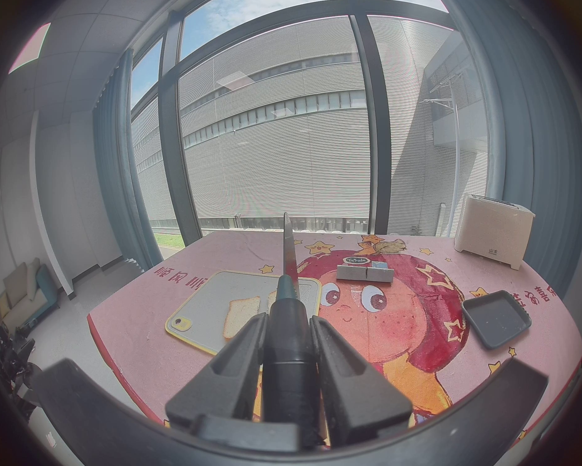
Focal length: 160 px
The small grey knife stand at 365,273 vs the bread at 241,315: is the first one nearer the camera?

No.

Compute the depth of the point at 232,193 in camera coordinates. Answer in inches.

44.5 in.

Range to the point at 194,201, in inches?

50.6 in.

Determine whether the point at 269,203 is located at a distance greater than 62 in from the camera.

No.

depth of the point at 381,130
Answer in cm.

58.5 cm.

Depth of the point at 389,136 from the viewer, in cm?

58.2 cm.

